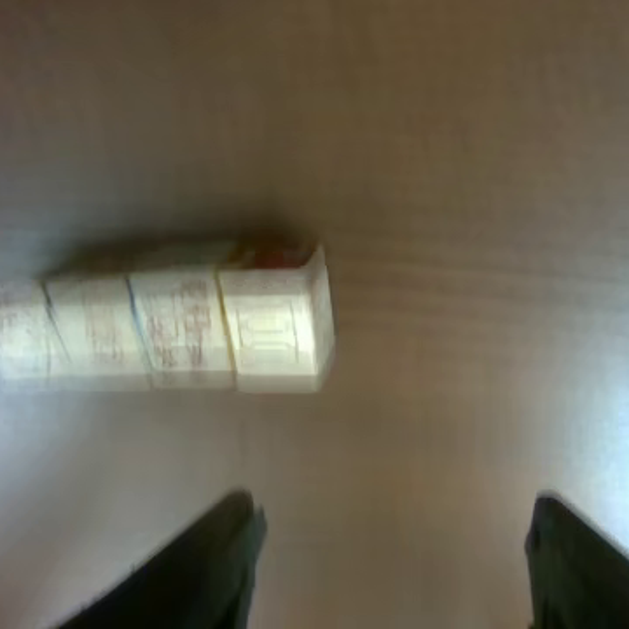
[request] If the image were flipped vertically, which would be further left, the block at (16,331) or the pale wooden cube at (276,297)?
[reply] the block
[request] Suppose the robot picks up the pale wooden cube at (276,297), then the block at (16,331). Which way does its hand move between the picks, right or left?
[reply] left
